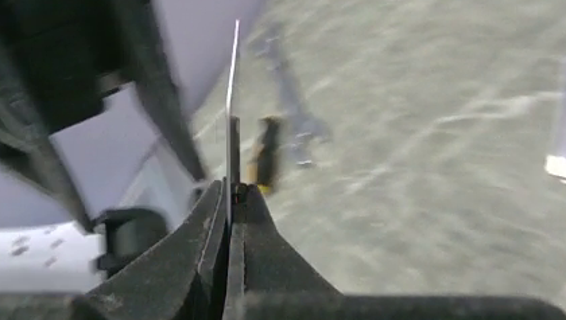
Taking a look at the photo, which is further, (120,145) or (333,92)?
(120,145)

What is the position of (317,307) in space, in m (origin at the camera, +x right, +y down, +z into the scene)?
(0.002, 0.008, 0.034)

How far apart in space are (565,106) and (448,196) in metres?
0.105

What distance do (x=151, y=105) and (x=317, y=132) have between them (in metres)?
0.350

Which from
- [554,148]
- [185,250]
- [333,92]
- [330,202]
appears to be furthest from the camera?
[333,92]

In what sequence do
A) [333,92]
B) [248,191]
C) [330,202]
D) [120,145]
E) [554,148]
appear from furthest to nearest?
[120,145] > [333,92] > [330,202] > [554,148] > [248,191]

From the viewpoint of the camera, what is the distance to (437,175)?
46.6cm

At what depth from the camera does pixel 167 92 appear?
0.765 feet

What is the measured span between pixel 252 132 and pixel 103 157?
266 mm

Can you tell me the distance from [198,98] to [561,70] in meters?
0.490

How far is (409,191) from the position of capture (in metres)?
0.480

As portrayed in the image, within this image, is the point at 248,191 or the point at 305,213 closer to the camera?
the point at 248,191

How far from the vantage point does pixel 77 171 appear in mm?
806

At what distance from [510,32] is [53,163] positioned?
0.369 m

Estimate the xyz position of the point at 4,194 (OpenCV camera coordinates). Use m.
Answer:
(-0.371, 0.046, 0.766)

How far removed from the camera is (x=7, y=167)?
256 millimetres

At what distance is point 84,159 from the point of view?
80.1 centimetres

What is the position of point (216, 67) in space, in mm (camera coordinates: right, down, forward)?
(-91, -126, 790)

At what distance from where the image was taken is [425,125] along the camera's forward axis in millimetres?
489

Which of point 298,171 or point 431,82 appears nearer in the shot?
point 431,82

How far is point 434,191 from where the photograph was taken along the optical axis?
46.2 cm

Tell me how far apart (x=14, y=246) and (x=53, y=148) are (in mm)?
303

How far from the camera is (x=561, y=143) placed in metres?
0.399
